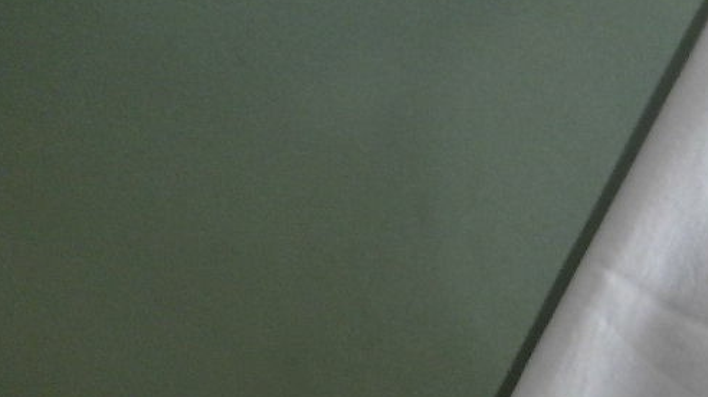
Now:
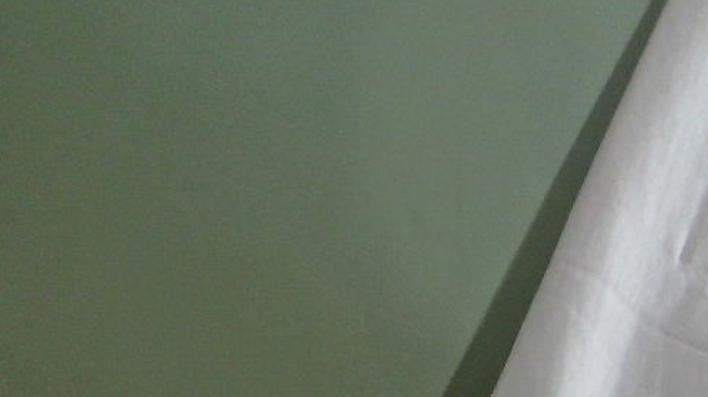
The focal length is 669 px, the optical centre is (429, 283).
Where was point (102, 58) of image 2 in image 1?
[89, 22]
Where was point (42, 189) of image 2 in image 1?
[15, 165]
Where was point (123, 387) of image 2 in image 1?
[92, 392]
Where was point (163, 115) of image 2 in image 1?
[152, 85]
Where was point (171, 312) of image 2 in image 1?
[151, 307]
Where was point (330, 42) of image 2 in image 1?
[342, 5]
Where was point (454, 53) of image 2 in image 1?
[483, 18]
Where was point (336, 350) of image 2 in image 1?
[337, 356]
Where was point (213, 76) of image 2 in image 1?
[210, 43]
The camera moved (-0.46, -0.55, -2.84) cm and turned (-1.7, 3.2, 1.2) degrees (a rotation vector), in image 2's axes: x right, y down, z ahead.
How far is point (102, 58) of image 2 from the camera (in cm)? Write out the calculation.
Match in image 1: (89, 22)
Lens distortion: small
Corrected for the turn = (89, 22) rotated by (1.7, -3.2, -1.2) degrees = (30, -2)
Parallax in x = 30 - 102 = -72 px
Pixels from centre = 30 - 429 = -399 px
Depth = (focal length · move right - pixels from centre · move ahead) / parallax = (669 · (-0.46) - (-399) · (-2.84)) / (-72) = (-307.74 - 1133.16) / (-72) = -1440.9 / (-72) = 20.0 cm
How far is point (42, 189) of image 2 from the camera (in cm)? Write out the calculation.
Match in image 1: (15, 165)
Lens distortion: small
Corrected for the turn = (15, 165) rotated by (1.7, -3.2, -1.2) degrees = (-44, 149)
Parallax in x = -44 - 42 = -86 px
Pixels from centre = -44 - 429 = -473 px
Depth = (focal length · move right - pixels from centre · move ahead) / parallax = (669 · (-0.46) - (-473) · (-2.84)) / (-86) = (-307.74 - 1343.32) / (-86) = -1651.06 / (-86) = 19.2 cm
